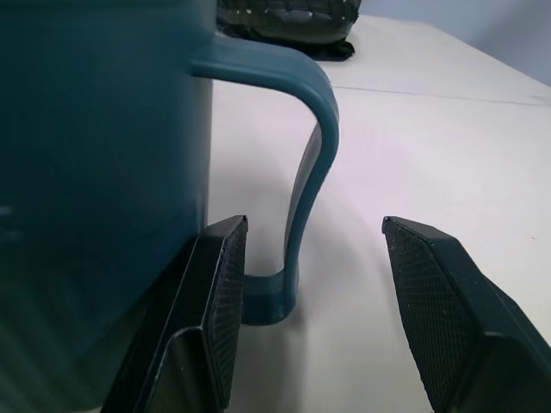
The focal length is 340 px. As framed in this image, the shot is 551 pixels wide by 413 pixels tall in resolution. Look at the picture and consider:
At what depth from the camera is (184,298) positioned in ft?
0.198

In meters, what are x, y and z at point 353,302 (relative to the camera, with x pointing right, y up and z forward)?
(0.030, -0.035, 0.125)

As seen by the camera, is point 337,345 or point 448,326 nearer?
point 448,326

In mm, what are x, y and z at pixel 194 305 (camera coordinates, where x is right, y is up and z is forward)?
(-13, -17, 59)

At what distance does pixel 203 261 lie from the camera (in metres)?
0.067

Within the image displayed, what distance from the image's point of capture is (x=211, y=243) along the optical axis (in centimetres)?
7.2

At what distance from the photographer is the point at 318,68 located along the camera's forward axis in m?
0.075

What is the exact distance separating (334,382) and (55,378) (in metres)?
0.074

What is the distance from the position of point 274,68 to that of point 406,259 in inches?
2.16

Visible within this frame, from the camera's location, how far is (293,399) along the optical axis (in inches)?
3.86

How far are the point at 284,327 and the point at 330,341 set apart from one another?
1.6cm

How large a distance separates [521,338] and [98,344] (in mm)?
83

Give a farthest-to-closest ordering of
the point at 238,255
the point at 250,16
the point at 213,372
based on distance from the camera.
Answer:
the point at 250,16 → the point at 238,255 → the point at 213,372

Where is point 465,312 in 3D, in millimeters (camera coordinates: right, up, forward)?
(34, -19, 59)

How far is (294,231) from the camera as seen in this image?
0.276 ft

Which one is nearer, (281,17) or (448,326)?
(448,326)

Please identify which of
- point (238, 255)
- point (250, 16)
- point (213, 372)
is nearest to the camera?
point (213, 372)

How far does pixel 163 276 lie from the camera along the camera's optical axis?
0.215ft

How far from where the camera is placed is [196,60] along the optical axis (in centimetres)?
6.0

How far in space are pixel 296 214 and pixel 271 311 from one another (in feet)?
0.149

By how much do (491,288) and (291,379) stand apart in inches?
2.55

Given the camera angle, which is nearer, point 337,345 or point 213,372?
point 213,372

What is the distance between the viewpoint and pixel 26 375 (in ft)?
0.240
